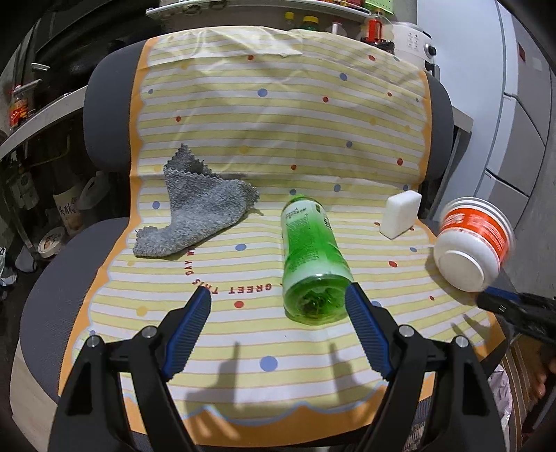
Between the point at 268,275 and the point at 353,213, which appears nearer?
the point at 268,275

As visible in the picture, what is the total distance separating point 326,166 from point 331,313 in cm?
24.1

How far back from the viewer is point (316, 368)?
15.8 cm

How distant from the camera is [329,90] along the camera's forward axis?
0.275m

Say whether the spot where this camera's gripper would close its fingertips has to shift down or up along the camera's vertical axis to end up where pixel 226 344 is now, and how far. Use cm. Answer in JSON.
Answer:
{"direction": "down", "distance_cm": 6.4}

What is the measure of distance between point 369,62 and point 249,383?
19.21 inches

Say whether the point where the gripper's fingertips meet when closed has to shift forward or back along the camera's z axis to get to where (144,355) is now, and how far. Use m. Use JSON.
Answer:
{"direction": "back", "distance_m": 0.073}

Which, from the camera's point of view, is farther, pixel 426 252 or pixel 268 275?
pixel 426 252

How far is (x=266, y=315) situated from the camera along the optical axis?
0.654ft

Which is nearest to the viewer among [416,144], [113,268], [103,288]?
[103,288]

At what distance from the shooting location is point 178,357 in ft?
0.220

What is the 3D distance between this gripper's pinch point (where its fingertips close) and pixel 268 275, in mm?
116

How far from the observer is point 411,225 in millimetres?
372

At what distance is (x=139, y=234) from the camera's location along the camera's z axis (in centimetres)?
27.9

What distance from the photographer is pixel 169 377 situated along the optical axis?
0.057 m

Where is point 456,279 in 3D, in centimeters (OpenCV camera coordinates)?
(25.2, 6.3, 21.9)

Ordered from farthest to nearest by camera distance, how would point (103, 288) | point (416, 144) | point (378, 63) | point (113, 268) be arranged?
point (416, 144), point (378, 63), point (113, 268), point (103, 288)

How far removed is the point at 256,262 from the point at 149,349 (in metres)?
0.203

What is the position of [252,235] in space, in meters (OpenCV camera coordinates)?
(-0.036, 0.001, 0.305)

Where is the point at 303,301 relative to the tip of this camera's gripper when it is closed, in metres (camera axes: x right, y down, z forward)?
(0.023, 0.024, 0.050)

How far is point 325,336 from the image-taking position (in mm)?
184

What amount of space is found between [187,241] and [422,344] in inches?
10.74

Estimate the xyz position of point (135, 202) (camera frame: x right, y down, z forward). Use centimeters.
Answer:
(-25.5, -5.8, 32.3)

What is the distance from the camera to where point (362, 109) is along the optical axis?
293mm

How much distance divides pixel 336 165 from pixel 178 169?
0.260m

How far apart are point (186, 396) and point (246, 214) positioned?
0.934ft
